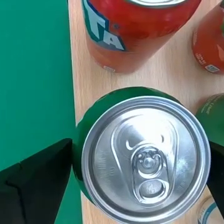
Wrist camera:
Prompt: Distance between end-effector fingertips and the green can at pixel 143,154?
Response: approx 0.029m

